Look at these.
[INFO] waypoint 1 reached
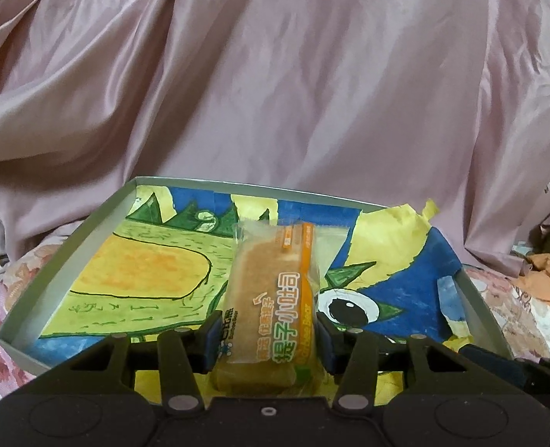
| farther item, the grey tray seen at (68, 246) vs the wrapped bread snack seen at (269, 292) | grey tray |
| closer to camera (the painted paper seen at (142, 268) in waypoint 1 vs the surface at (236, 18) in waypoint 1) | painted paper seen at (142, 268) in waypoint 1 |
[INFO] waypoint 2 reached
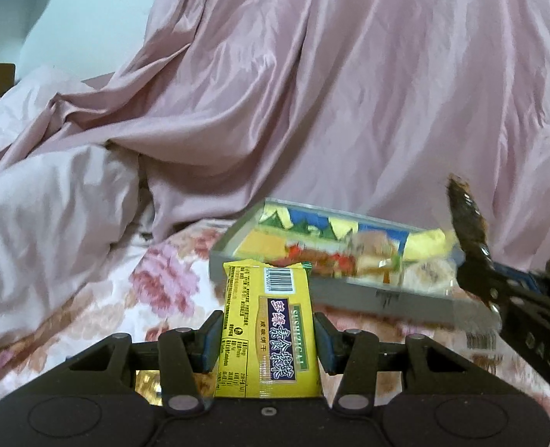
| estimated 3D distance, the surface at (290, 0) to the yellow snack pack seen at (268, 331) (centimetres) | 62.6 |
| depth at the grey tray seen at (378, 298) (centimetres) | 26.1 |
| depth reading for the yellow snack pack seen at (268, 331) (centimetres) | 13.0 |
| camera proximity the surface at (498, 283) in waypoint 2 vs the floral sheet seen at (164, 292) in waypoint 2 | surface at (498, 283) in waypoint 2 |
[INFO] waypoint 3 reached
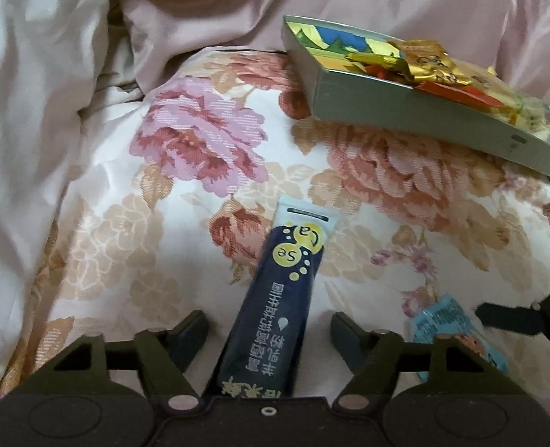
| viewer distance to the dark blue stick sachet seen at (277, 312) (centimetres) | 13.5 |
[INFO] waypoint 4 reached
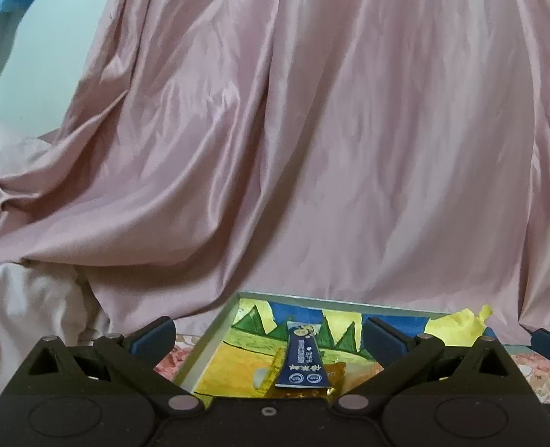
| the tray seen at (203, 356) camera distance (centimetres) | 28.1 |
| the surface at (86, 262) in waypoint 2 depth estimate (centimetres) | 30.9 |
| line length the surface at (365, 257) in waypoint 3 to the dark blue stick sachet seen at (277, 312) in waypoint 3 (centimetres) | 8.3 |
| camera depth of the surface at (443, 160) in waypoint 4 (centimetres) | 37.9 |
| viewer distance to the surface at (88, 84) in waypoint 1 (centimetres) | 24.0 |
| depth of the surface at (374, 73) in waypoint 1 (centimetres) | 34.8 |
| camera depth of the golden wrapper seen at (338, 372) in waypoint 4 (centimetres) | 22.5 |
